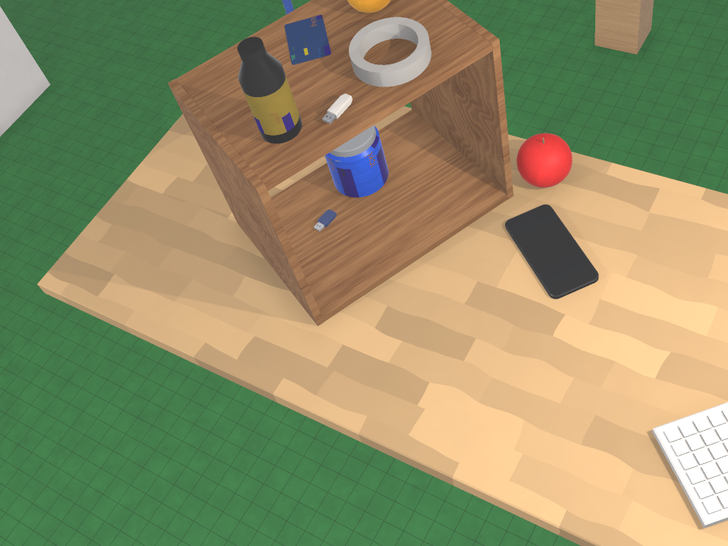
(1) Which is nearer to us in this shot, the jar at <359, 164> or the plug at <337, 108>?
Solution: plug
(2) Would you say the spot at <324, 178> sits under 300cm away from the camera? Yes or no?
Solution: yes
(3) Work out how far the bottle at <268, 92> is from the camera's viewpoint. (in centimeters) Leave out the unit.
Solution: 102
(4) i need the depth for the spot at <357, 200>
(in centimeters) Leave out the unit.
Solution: 141
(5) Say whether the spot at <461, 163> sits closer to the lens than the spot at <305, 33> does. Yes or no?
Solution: no
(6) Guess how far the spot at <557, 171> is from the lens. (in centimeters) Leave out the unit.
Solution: 131
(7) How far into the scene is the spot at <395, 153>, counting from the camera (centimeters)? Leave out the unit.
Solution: 145
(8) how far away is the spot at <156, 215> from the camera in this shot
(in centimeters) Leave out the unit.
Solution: 149
